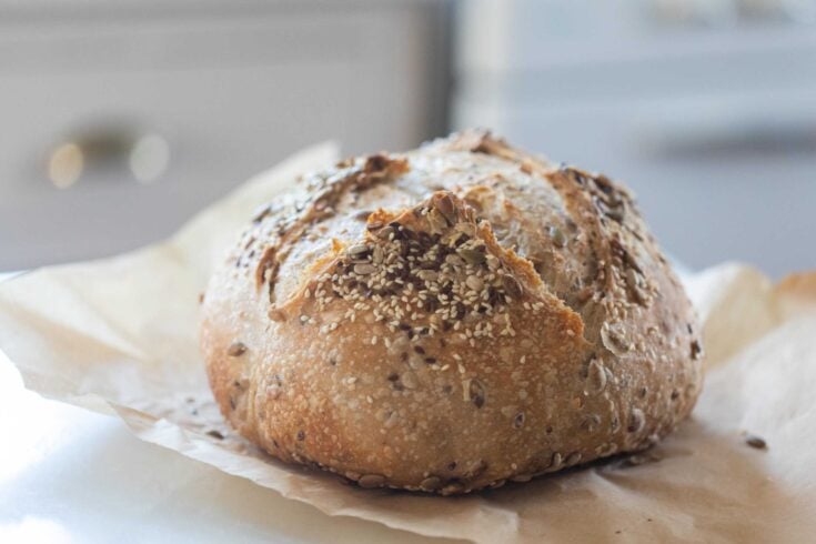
z offset the drawer handle @ 108,155 from the seeded bread loaf @ 450,322: 676mm.
z offset point 235,32 from point 251,381: 645mm.
z offset point 129,149 from point 324,250: 637mm.
the drawer handle @ 108,155 distance from the seeded bread loaf @ 450,322: 729mm.
